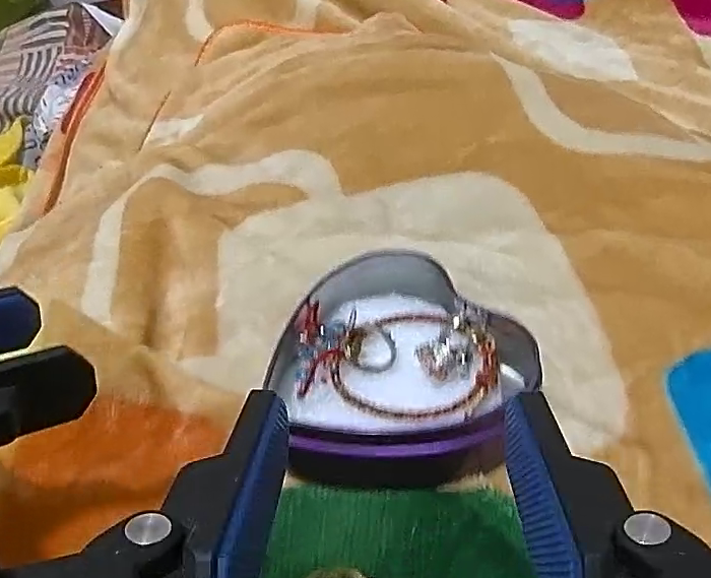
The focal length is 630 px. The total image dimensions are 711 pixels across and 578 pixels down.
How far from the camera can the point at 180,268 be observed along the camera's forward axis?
1.027 ft

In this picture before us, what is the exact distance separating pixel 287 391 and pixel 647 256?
0.17m

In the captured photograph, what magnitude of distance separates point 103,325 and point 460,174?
0.19 metres

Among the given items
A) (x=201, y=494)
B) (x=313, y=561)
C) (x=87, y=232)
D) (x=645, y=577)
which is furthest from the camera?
(x=87, y=232)

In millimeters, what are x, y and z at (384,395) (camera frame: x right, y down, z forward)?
(11, 40, 231)

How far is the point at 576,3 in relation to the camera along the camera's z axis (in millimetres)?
625

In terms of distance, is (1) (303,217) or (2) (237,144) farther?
(2) (237,144)

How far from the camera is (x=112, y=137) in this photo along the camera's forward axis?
550 millimetres

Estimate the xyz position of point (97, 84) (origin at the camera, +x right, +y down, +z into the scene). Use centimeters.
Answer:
(-29.0, -22.3, 63.0)

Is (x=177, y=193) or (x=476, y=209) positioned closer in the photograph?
(x=476, y=209)

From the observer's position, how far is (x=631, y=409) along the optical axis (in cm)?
22.2

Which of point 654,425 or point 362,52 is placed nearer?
point 654,425

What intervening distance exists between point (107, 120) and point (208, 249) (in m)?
0.33

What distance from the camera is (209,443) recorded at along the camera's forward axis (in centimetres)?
24.5

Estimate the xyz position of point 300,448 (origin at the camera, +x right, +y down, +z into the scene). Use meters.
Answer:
(-0.019, 0.055, 0.210)

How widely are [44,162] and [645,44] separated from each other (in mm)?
636

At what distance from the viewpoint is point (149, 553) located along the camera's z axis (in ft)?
0.25

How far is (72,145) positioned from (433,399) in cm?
50.9

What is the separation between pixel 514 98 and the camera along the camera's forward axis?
34.6 cm

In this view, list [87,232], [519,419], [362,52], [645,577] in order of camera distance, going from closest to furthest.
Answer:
[645,577] → [519,419] → [87,232] → [362,52]

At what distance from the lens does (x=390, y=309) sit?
261 mm

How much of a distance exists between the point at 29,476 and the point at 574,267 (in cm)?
24.7

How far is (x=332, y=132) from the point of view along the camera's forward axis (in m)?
0.35
